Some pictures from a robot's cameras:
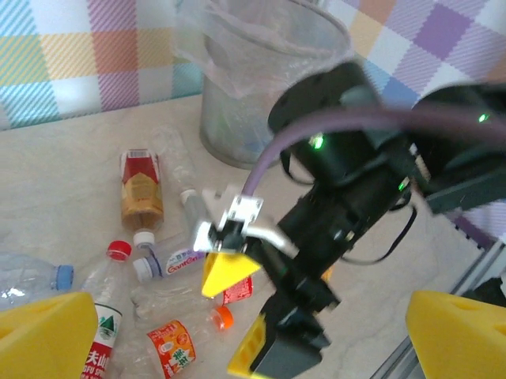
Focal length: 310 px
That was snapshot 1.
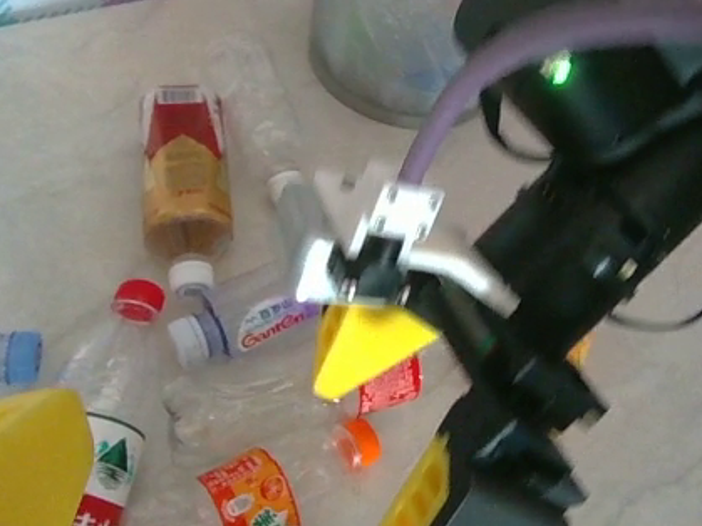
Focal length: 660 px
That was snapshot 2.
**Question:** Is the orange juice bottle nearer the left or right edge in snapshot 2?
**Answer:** left

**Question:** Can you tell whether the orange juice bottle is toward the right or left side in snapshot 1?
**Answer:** left

